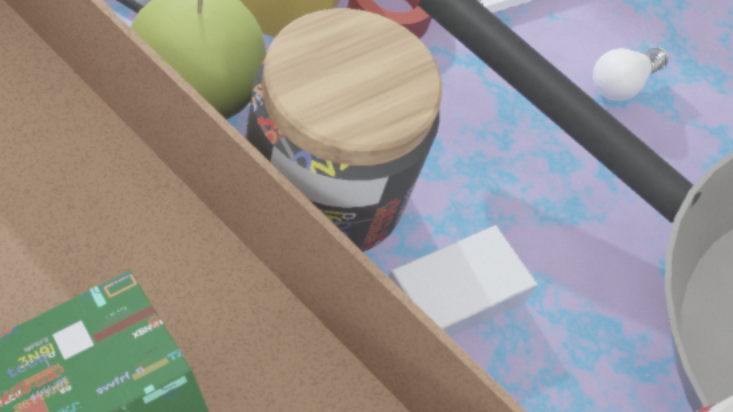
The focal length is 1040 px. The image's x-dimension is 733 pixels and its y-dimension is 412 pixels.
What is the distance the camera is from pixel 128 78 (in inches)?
20.08

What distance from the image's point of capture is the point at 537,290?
21.36 inches

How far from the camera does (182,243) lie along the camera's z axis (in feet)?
1.684

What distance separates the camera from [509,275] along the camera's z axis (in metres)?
0.518

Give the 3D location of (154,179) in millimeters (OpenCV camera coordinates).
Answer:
(-109, -14, 530)

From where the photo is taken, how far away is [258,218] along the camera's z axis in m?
0.492

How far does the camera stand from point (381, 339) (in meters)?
0.469

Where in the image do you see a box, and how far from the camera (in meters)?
[466,282], 0.512 meters

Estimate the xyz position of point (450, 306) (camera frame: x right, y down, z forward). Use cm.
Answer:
(4.0, 4.8, 50.3)

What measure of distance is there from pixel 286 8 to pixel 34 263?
20.0cm

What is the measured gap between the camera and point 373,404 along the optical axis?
487 mm

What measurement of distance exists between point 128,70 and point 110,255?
9.2 centimetres

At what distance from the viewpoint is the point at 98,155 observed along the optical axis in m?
0.531
